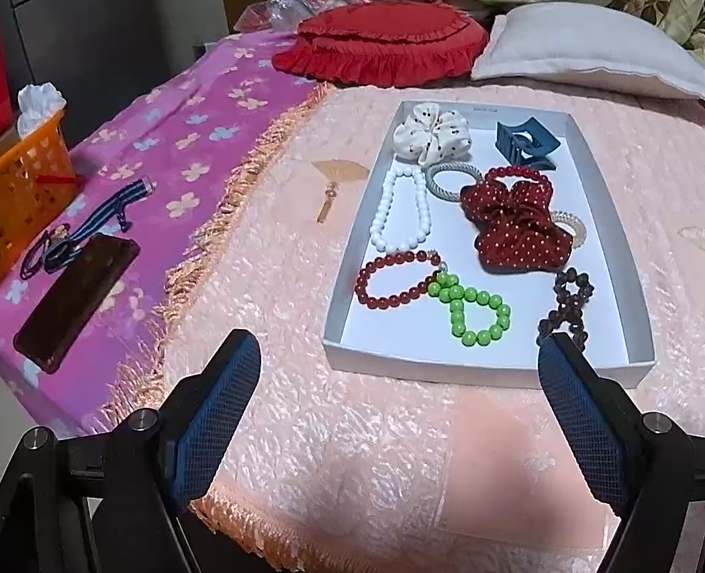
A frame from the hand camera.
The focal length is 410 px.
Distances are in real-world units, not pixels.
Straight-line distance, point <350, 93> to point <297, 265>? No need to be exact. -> The segment joining point <350, 93> and point <297, 265> has a length of 35 cm.
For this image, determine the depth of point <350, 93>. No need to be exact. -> Along the camera's viewing axis, point <350, 93> is 56 cm out.
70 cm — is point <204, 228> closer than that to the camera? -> yes
